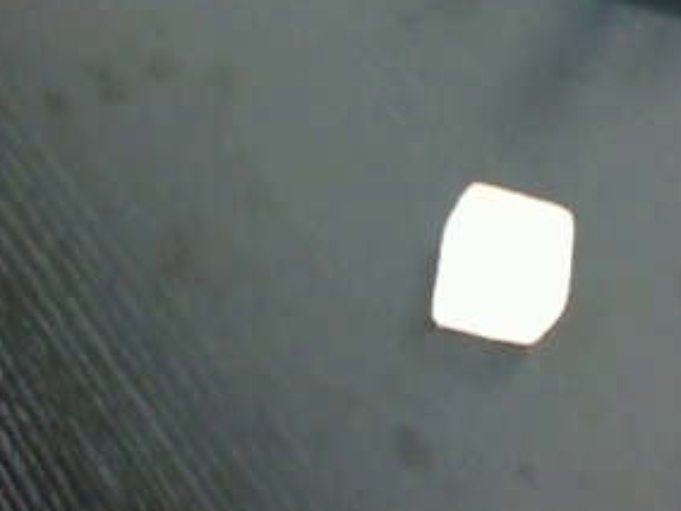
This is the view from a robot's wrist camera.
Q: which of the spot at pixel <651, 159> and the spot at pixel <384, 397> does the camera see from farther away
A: The spot at pixel <651, 159> is further.
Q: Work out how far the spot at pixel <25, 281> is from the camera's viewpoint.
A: About 0.404 meters.
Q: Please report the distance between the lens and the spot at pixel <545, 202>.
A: The depth is 0.461 meters.
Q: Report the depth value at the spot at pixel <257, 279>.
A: Its depth is about 0.423 meters.
